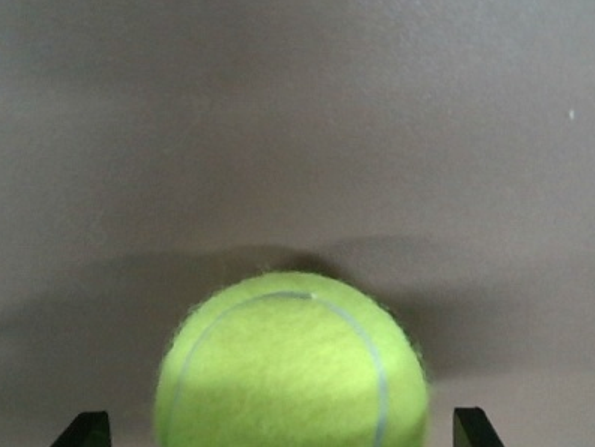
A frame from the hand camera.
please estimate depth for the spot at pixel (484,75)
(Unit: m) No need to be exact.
0.15 meters
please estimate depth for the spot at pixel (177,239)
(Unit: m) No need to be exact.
0.16 meters
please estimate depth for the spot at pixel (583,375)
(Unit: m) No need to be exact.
0.19 meters
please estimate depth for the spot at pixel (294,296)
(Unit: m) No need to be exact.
0.14 meters
